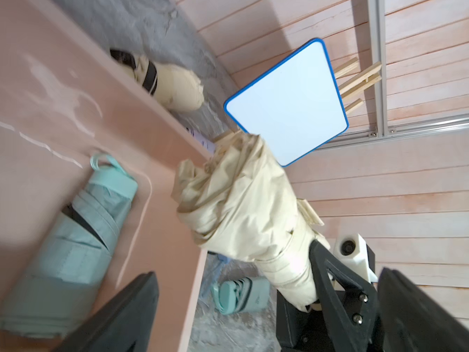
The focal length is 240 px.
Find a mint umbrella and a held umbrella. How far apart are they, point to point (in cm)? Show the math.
Mint umbrella: pixel (83, 233), depth ≈ 23.8 cm
Held umbrella: pixel (246, 208), depth ≈ 15.6 cm
Gap across the image ≈ 17.8 cm
Depth gap = 23.8 − 15.6 = 8.2 cm
Distance = √(gap across the image² + depth gap²) = √(17.8² + 8.2²) = 19.6 cm
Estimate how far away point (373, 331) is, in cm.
18.9
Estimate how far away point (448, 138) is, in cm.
74.3
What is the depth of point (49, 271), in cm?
21.1
